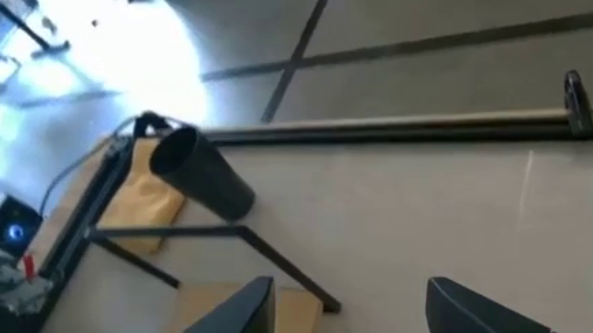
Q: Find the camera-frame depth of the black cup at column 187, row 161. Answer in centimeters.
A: 50.8 centimeters.
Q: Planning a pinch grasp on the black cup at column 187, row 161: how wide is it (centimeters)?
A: 6.4 centimeters.
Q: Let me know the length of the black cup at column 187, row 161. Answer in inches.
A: 5.6 inches.
